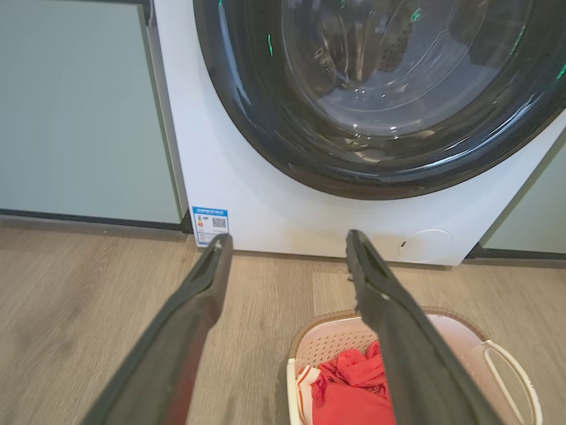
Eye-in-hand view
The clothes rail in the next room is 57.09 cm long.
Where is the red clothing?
In the laundry basket

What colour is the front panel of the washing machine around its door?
White

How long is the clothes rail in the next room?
The clothes rail is 57.09 cm long.

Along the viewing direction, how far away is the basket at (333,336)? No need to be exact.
about 442 millimetres

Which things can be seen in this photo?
A washing machine, a basket with red clothing in it, cabinet panels, a wood-look floor and two gripper fingers are in view.

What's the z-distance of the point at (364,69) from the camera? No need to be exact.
about 385 millimetres

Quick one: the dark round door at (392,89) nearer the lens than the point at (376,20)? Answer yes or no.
no

